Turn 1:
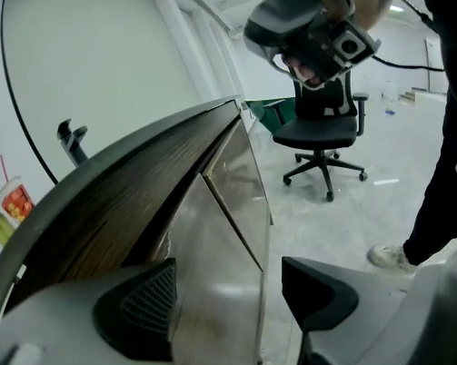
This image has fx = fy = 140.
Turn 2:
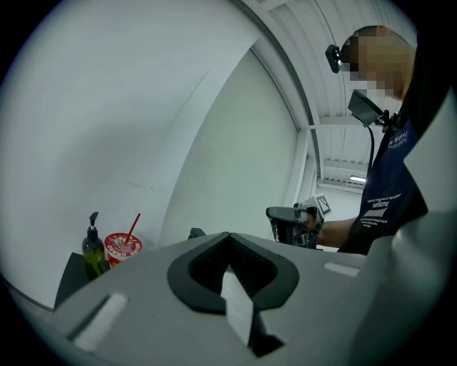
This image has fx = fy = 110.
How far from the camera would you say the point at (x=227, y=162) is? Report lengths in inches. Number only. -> 26.4
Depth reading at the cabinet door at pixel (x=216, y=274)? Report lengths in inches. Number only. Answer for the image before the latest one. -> 7.1
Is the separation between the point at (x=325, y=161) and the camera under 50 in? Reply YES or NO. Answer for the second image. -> NO
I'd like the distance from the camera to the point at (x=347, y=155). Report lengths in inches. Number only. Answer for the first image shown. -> 41.1
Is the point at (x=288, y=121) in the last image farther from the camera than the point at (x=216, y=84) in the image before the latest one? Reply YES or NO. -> NO
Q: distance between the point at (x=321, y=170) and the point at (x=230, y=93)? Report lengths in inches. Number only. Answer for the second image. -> 146.8
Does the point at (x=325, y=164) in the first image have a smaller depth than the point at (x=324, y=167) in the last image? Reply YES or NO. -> YES
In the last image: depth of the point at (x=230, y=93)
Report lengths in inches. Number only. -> 23.7
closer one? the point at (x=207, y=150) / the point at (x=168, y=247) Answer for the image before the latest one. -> point at (x=168, y=247)
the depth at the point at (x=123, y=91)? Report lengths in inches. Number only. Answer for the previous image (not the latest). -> 25.1
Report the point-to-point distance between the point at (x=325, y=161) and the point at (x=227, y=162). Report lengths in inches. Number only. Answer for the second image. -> 136.7
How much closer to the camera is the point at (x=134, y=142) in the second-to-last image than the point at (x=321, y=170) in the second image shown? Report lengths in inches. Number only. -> 107.9
